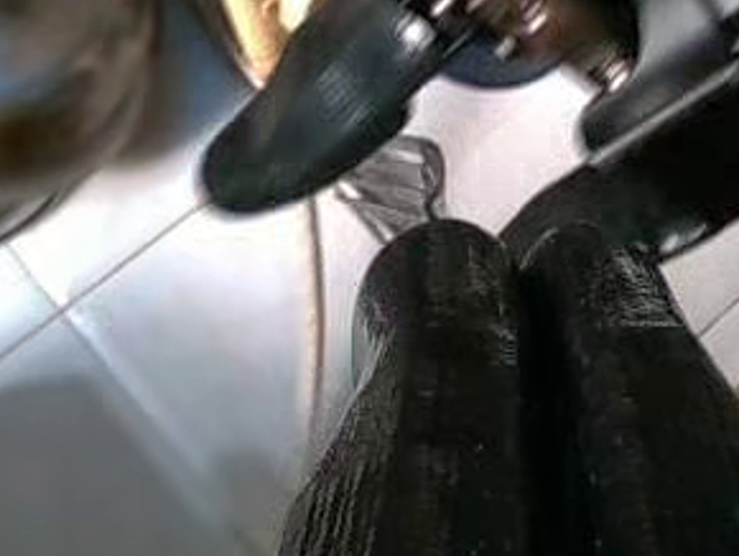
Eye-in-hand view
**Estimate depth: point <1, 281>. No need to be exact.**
Around 57 centimeters.

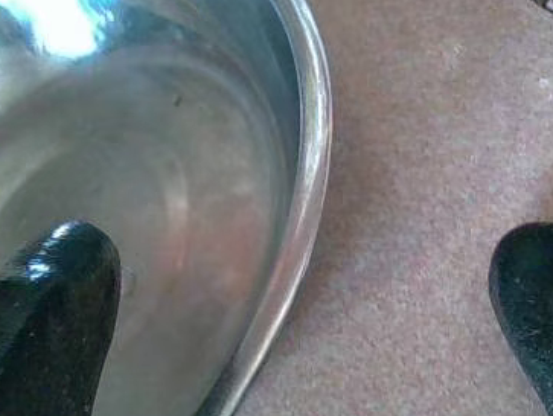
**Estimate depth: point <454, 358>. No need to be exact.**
Around 11 centimeters.

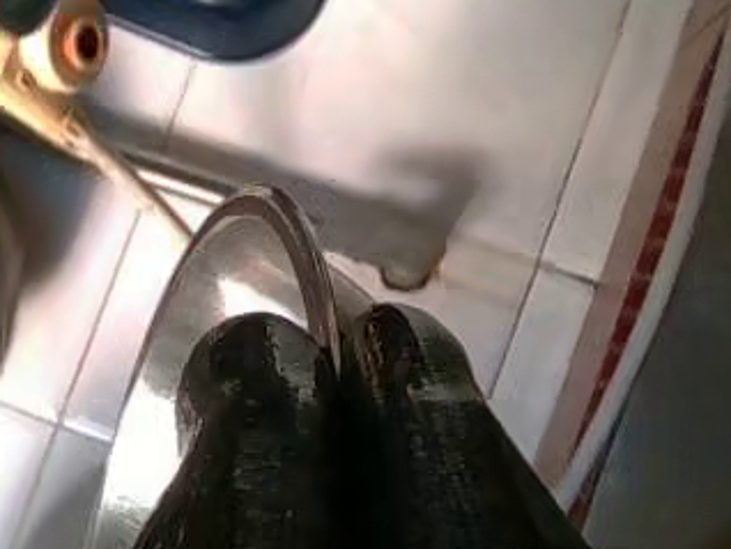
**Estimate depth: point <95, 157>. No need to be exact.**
Around 44 centimeters.

